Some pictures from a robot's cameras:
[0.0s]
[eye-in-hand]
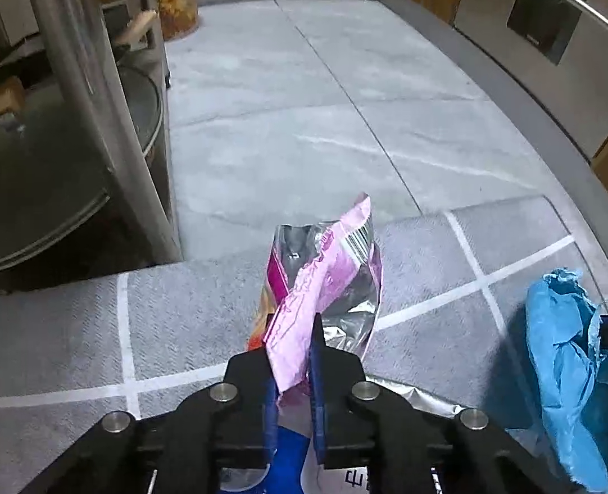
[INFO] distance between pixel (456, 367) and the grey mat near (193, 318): 17 cm
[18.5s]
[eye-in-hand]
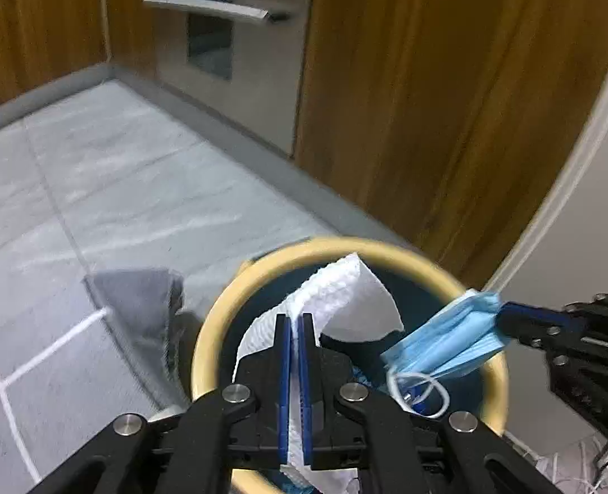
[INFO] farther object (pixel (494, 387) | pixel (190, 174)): pixel (190, 174)
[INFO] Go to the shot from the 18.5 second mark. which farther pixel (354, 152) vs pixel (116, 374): pixel (354, 152)
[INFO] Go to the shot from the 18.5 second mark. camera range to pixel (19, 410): 20 cm
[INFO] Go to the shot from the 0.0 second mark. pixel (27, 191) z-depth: 25 cm
